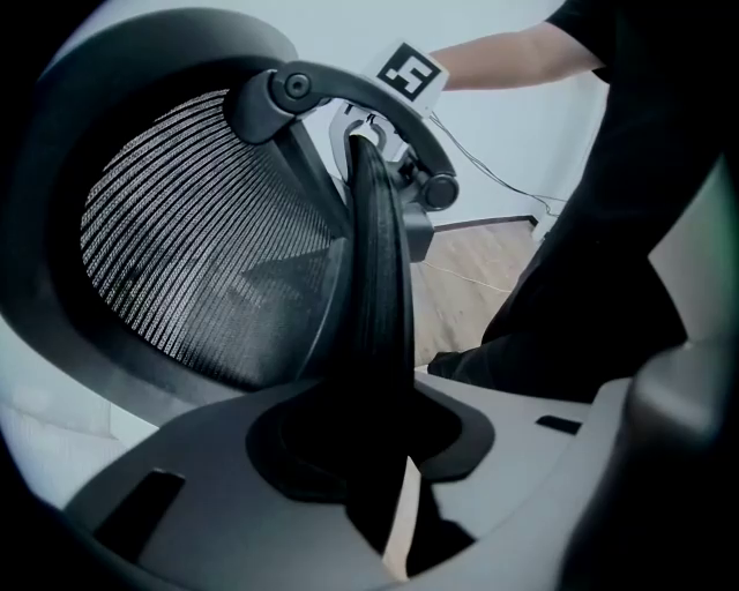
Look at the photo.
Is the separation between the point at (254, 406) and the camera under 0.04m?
no
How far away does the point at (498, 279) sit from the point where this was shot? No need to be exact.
About 1.34m.
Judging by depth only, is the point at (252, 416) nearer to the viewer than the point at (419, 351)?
yes
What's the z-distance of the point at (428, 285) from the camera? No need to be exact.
I'd estimate 1.30m.
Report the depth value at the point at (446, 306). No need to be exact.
Roughly 1.22m from the viewpoint.
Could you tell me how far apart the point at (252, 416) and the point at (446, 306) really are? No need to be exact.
Roughly 1.33m.
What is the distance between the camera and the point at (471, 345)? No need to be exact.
The depth is 1.09m.
